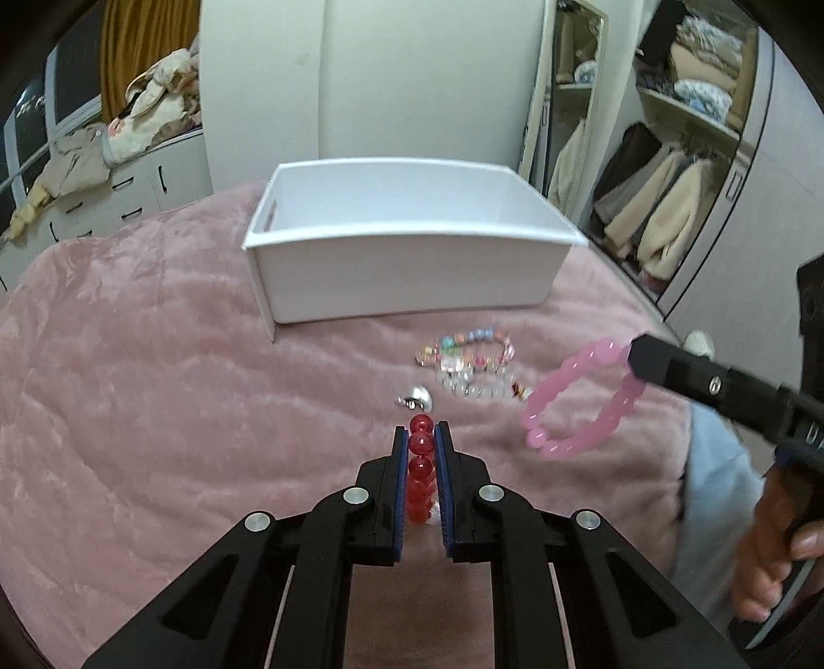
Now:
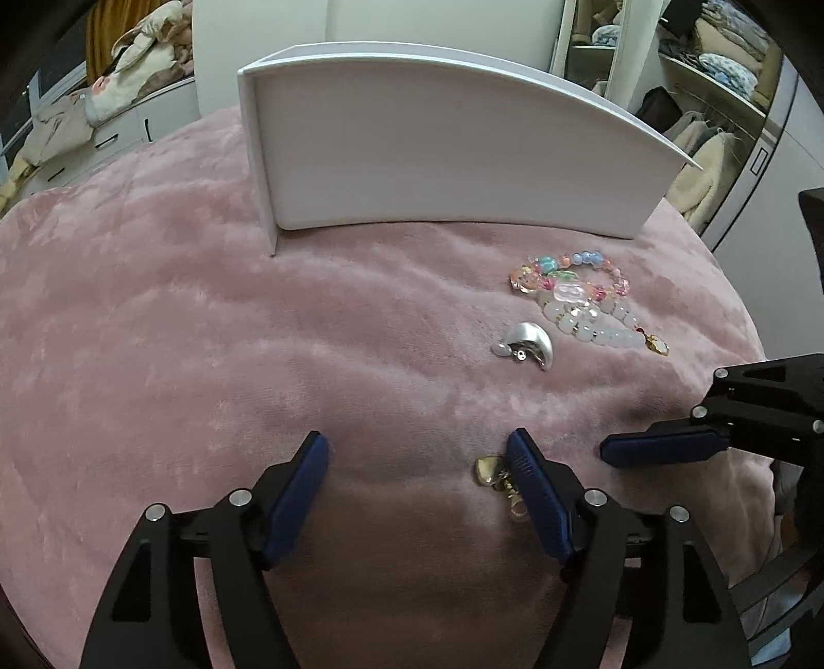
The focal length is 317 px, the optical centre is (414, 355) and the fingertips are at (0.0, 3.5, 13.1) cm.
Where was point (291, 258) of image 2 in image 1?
[284, 344]
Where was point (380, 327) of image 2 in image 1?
[330, 389]
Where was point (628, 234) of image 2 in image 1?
[535, 303]
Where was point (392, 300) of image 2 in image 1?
[337, 374]
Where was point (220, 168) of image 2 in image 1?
[233, 265]
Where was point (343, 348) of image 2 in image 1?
[309, 400]
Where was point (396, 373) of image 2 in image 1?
[337, 415]
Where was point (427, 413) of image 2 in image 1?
[353, 435]
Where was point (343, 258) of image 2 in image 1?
[315, 345]
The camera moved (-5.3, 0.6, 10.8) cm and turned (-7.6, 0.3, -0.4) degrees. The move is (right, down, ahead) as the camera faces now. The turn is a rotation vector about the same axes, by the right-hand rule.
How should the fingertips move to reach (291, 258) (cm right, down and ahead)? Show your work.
In image 1: (284, 344)
Lens distortion: too large to triangulate
Depth ≈ 15.6 cm
Right of the camera ≈ -6.6 cm
Down from the camera ≈ -5.3 cm
From the fingertips = (right, down, depth) - fingertips = (-6.6, -5.3, 15.6) - (0.0, 3.5, 13.1) = (-6.6, -8.8, 2.5) cm
Is that point where the fingertips would close? no
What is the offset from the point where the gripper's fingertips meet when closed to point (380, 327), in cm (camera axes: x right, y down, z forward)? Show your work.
In image 1: (330, 389)
Lens distortion: too large to triangulate
Depth ≈ 13.9 cm
Right of the camera = (x - centre x) * depth / focal length = (380 - 414) * 13.9 / 317 = -1.5 cm
Down from the camera = (y - centre y) * depth / focal length = (327 - 355) * 13.9 / 317 = -1.2 cm
From the fingertips = (right, down, depth) - fingertips = (-1.5, -1.2, 13.9) - (0.0, 3.5, 13.1) = (-1.5, -4.7, 0.8) cm
Is that point where the fingertips would close? no
